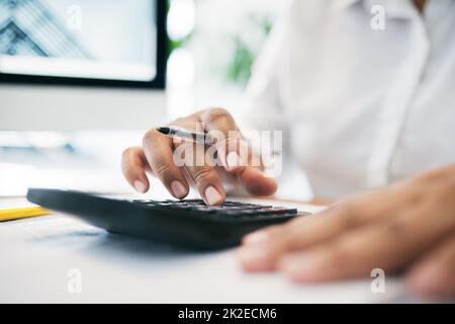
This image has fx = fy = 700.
What's the length of the vector from the pen seen at <186, 135> to the black calculator seen at <167, 217>? (in mm) -> 141 mm.
Range to the pen seen at <186, 135>? (in mm) -> 512 mm.
I want to know how far the black calculator seen at <167, 217> is from the camera. (in mm) -> 380 mm.
